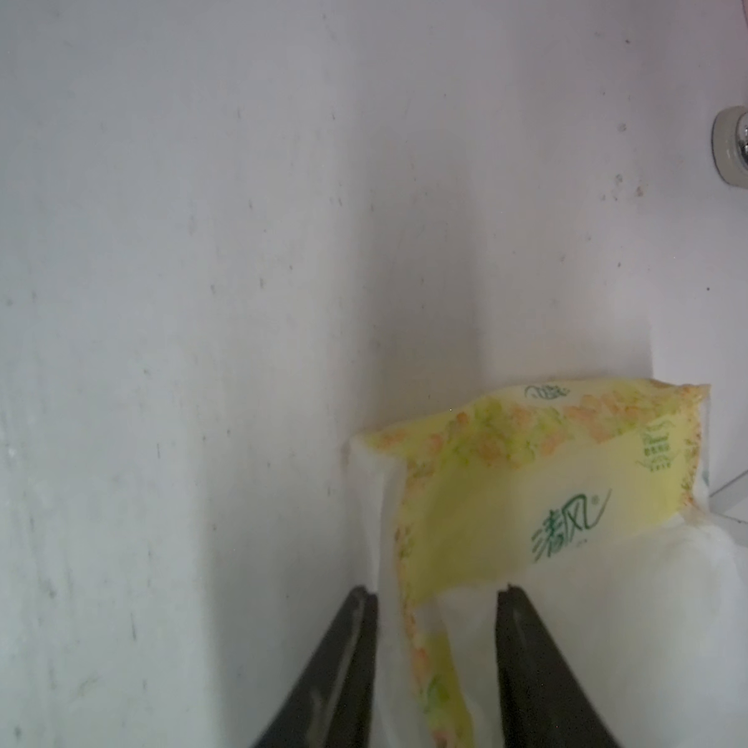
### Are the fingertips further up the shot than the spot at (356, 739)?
Yes.

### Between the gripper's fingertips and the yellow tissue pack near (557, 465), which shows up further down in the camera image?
The gripper's fingertips are further down in the camera image.

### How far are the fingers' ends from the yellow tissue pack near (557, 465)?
Something like 1.9 inches.

